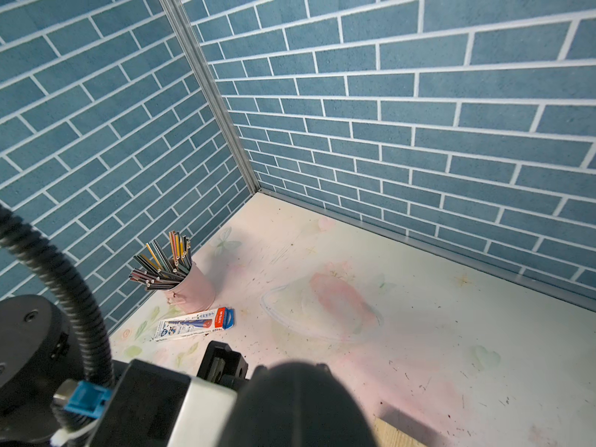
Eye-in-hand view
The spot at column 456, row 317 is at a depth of 18.5 in.
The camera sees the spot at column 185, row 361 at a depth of 20.8 in.
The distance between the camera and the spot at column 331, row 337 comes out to 19.5 in.
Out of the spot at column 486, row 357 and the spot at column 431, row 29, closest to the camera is the spot at column 431, row 29.
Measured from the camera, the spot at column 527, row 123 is 14.0 in away.
